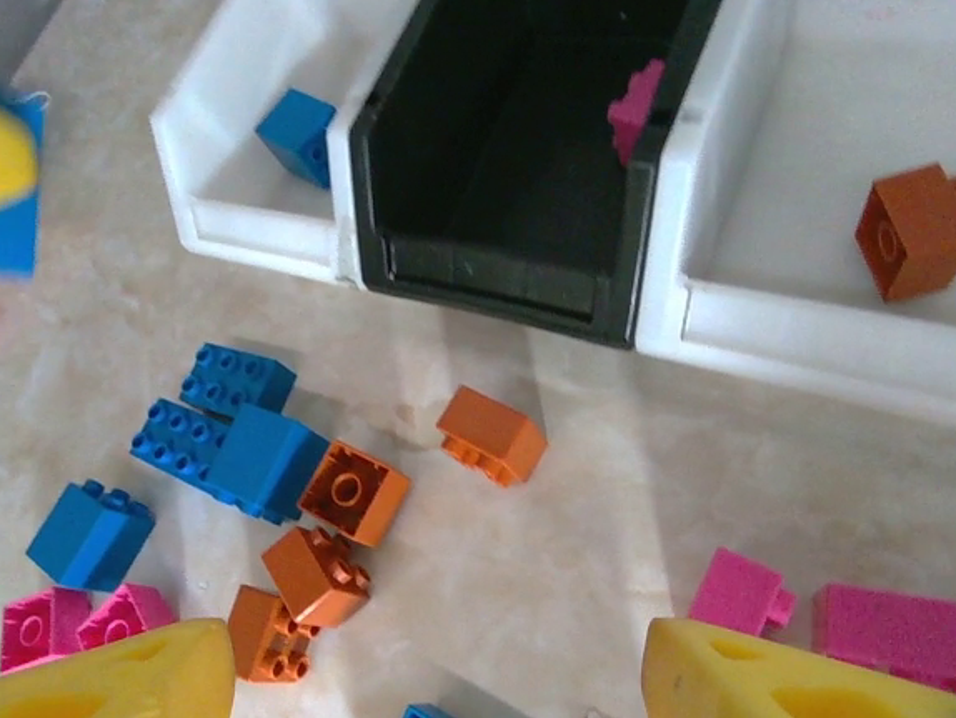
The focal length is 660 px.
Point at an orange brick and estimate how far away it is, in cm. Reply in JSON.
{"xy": [913, 232], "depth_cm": 20.5}
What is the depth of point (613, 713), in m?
0.218
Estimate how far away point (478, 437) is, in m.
0.238
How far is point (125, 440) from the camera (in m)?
0.350
